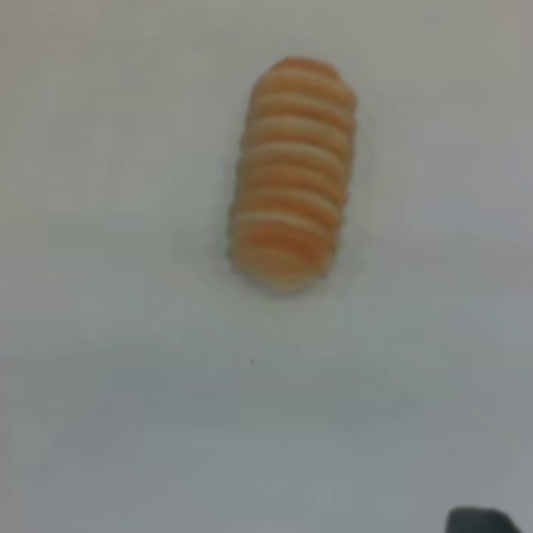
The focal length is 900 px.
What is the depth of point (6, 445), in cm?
46.7
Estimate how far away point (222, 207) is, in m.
0.52
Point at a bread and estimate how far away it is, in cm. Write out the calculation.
Position in the image: (291, 170)
Endpoints: (236, 165), (348, 183)
Apparent size = sqrt((348 - 236)**2 + (183 - 165)**2) = 113 px
Physical size ~ 6.2 cm
Depth = focal length * physical size / apparent size = 900 * 6.2 / 113 = 49.4 cm
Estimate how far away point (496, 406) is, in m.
0.46
